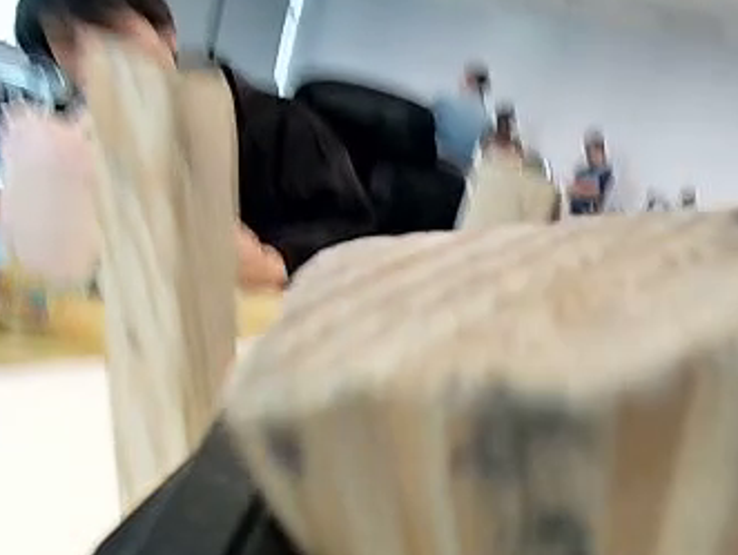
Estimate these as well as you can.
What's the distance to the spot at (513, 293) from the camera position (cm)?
approximately 6.6 cm
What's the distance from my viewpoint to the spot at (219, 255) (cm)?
approximately 14.2 cm
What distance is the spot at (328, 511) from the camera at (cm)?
approximately 6.5 cm
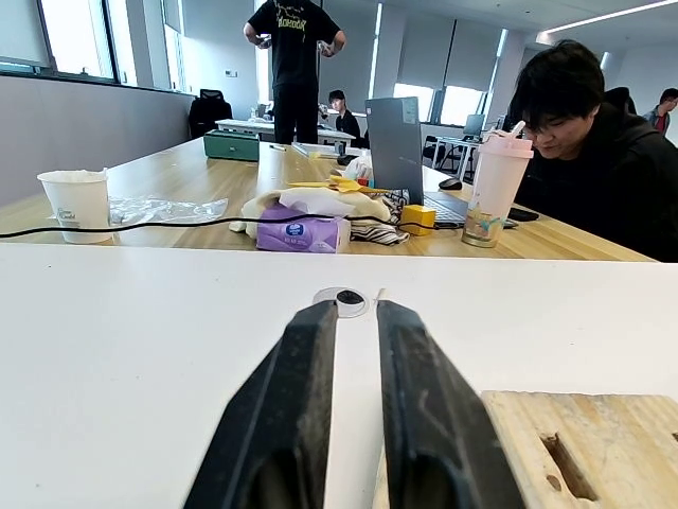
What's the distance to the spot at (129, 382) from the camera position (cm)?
approximately 21.2 cm
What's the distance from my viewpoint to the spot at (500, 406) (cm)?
approximately 18.8 cm
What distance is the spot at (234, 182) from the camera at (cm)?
approximately 76.6 cm
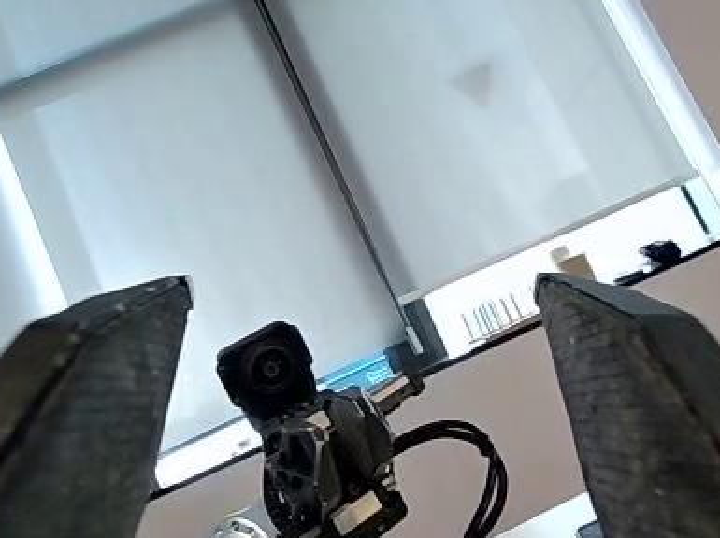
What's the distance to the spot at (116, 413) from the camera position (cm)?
approximately 7.4 cm
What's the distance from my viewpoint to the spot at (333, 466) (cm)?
approximately 24.0 cm
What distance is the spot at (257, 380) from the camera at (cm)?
approximately 32.4 cm
